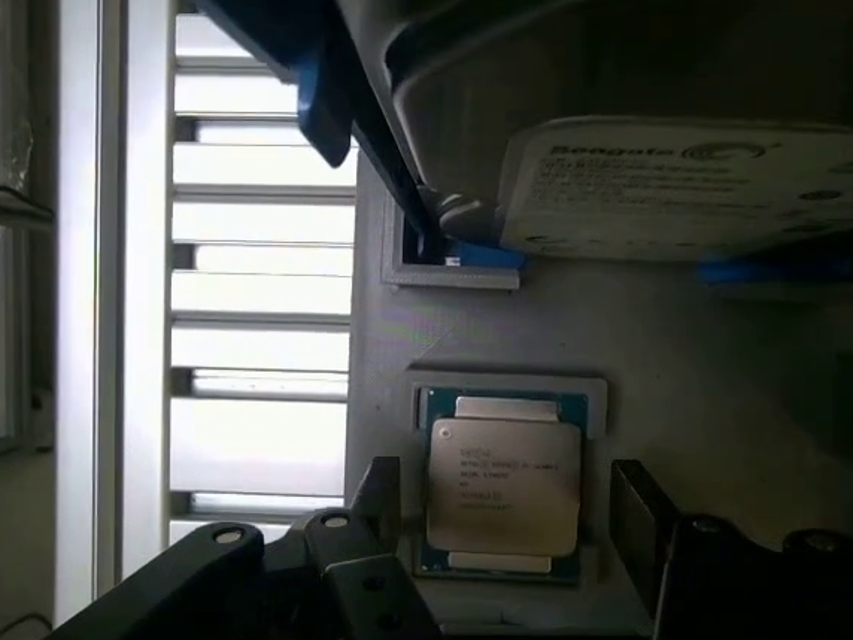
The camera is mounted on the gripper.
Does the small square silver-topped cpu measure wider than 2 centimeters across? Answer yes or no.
yes
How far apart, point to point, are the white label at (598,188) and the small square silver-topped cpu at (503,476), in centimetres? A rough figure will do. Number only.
11
